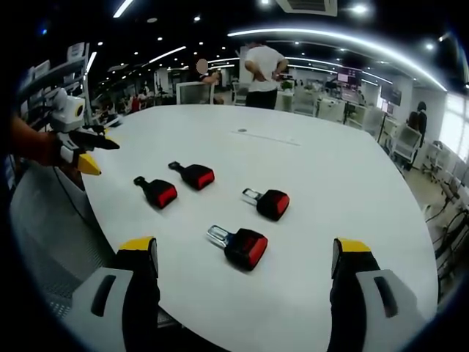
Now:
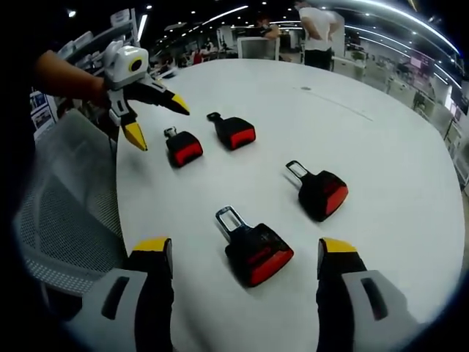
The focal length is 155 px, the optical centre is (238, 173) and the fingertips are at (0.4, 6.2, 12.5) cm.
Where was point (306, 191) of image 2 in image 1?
[261, 204]
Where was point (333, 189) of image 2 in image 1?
[279, 199]
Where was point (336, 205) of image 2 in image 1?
[284, 208]
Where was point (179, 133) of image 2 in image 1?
[152, 182]
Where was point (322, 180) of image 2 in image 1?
[269, 195]
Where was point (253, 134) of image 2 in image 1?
[213, 176]
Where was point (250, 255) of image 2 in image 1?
[243, 246]
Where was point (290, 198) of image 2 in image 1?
[251, 212]
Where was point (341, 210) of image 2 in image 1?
[288, 211]
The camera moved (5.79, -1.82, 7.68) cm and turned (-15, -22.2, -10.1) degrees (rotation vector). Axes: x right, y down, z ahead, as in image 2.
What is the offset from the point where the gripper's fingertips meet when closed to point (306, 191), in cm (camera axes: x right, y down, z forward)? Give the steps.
In image 1: (261, 204)
Lens distortion: too large to triangulate
Depth by eye ≈ 16.2 cm
Right of the camera ≈ 7.6 cm
Down from the camera ≈ 2.0 cm
From the fingertips = (right, down, depth) - fingertips = (7.6, 2.0, 16.2) - (0.4, 6.2, 12.5) = (7.2, -4.2, 3.7) cm
Between the fingers? no
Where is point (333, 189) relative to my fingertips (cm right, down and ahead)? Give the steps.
In image 1: (279, 199)
Lens distortion: too large to triangulate
Depth by eye ≈ 14.5 cm
Right of the camera ≈ 10.3 cm
Down from the camera ≈ 1.7 cm
From the fingertips = (right, down, depth) - fingertips = (10.3, 1.7, 14.5) - (0.4, 6.2, 12.5) = (9.9, -4.5, 2.0) cm
Between the fingers? no
